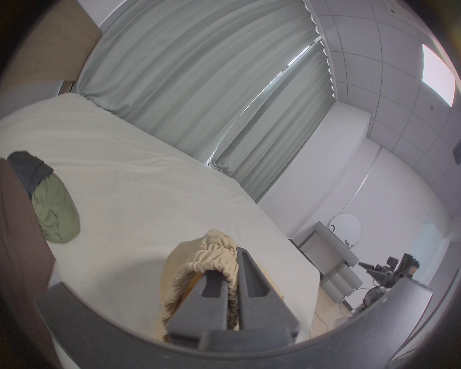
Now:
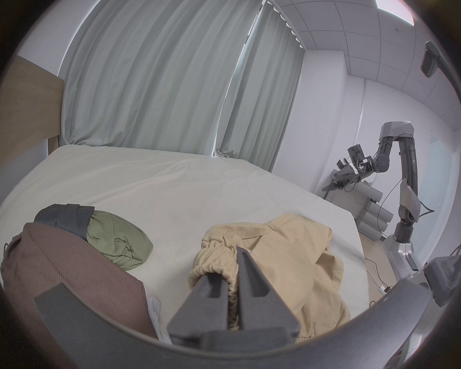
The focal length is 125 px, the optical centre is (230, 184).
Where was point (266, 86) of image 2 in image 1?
[285, 119]
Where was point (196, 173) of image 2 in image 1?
[173, 176]
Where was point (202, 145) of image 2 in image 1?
[200, 150]
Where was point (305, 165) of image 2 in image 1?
[293, 208]
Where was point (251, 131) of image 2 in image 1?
[253, 156]
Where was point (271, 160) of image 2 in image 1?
[262, 191]
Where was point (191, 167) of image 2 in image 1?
[174, 167]
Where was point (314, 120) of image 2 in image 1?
[318, 168]
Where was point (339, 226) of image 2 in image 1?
[297, 287]
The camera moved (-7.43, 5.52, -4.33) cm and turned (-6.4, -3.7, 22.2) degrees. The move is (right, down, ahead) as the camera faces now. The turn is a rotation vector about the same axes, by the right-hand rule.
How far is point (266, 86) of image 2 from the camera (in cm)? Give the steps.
In image 1: (285, 119)
Lens distortion: too large to triangulate
Depth ~ 136.2 cm
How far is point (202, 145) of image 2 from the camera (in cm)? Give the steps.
In image 1: (200, 150)
Lens distortion: small
With the camera's turn undone = (200, 150) rotated by (6.4, 3.7, -22.2) degrees = (194, 148)
Parallax in x = 194 - 202 = -8 px, too small to triangulate
Depth ~ 126.9 cm
